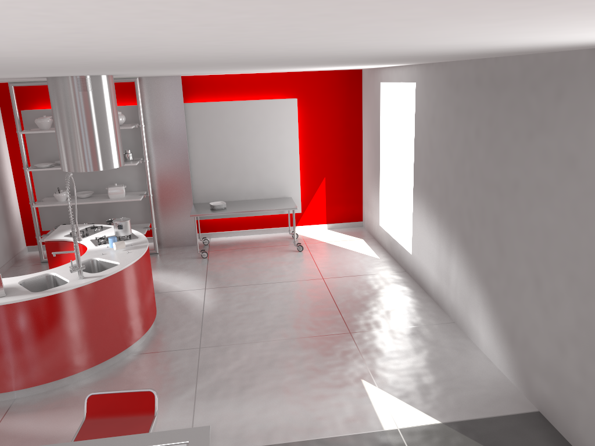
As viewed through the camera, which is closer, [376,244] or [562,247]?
[562,247]

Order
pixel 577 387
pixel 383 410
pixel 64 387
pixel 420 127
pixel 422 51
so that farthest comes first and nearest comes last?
1. pixel 420 127
2. pixel 64 387
3. pixel 383 410
4. pixel 577 387
5. pixel 422 51

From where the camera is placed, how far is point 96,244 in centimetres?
546

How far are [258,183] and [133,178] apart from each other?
1.91m

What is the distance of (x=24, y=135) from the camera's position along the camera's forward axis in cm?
776

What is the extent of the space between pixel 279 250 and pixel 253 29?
22.0 feet

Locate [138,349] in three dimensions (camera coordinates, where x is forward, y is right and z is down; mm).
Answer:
(5047, -1562, 1238)

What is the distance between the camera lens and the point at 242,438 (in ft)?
12.2

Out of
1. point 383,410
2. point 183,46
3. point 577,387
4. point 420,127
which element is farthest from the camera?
point 420,127

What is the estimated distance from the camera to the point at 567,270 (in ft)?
11.3

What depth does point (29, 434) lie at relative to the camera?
3.87 metres

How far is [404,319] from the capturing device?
5.44m

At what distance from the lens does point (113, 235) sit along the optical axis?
18.9 feet

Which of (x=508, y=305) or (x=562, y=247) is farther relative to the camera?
(x=508, y=305)

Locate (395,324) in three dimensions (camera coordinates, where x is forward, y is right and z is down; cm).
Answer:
(534, 101, 106)

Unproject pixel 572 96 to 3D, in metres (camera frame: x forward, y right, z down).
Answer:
(3.27, 1.75, -0.80)

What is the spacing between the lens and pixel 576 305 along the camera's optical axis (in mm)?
3384

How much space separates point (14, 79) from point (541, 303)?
19.0 ft

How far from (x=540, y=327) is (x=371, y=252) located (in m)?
3.83

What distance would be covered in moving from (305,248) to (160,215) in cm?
232

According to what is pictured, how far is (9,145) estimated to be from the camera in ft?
25.5

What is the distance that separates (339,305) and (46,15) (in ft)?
17.3

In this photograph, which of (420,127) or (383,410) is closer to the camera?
(383,410)
